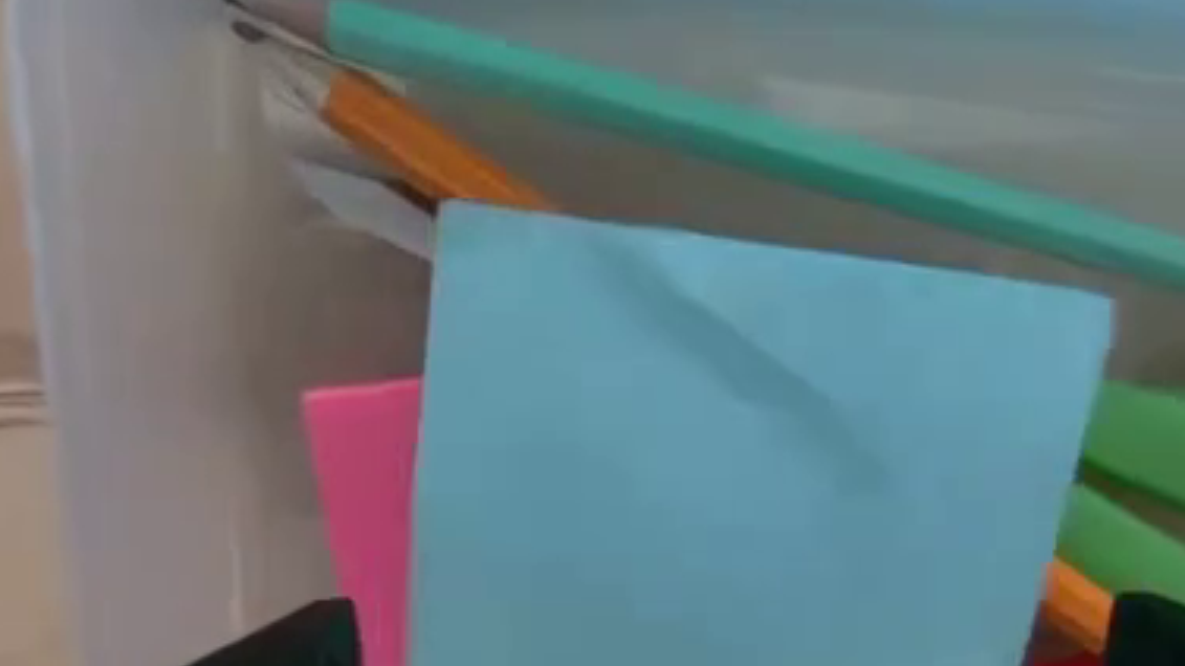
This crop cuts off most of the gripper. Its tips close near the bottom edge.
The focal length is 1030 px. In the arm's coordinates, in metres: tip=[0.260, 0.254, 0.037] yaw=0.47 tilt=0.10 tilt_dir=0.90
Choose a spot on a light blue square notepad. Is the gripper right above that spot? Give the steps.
Light blue square notepad: at (746, 460)
Where the gripper would land: (730, 589)
Error right in the picture ≈ 0.002 m
Error up in the picture ≈ 0.016 m
Picture right, in the arm's axes = (cos(yaw), sin(yaw)) = (cos(0.47), sin(0.47)) = (0.892, 0.453)
Picture up, in the arm's axes = (-sin(yaw), cos(yaw)) = (-0.453, 0.892)
Move = error right * picture right + error up * picture up = 0.002 * (0.892, 0.453) + 0.016 * (-0.453, 0.892) = (-0.005, 0.015) m
New position = tip + move = (0.260, 0.254) + (-0.005, 0.015) = (0.255, 0.269) m
Length of the move = sqrt((-0.005)^2 + 0.015^2) = 0.016 m
Lined up (within 0.02 m)? 0.016 < 0.02, so yes
